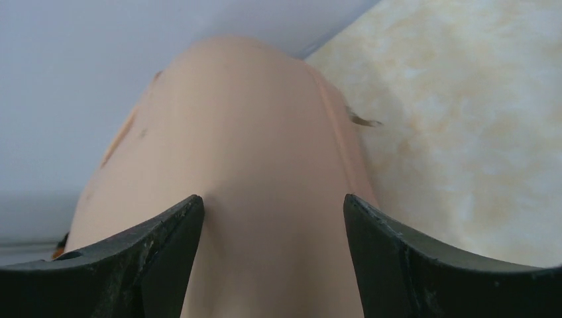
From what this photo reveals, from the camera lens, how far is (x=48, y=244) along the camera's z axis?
770 mm

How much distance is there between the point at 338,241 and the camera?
0.546 ft

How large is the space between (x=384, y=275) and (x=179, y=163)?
0.127 meters

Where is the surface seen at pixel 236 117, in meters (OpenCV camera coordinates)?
(-0.027, -0.026, 0.175)

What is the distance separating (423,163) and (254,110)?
189 mm

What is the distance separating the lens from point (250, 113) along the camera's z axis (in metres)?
0.178

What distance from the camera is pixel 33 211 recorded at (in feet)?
2.011

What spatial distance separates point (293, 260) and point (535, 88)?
0.819 ft

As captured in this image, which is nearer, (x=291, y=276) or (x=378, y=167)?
(x=291, y=276)

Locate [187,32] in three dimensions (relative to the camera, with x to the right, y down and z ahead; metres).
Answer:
(-0.106, -0.145, 0.321)

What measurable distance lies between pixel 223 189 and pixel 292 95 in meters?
0.086

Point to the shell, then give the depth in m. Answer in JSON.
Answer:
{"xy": [252, 166], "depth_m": 0.162}

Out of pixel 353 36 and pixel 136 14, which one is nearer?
pixel 136 14

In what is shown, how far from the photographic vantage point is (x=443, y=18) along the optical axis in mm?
291

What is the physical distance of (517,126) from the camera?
239mm

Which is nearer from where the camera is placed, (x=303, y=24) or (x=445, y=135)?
(x=445, y=135)

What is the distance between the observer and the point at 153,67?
1.161 ft

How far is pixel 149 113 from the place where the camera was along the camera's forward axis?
8.84 inches
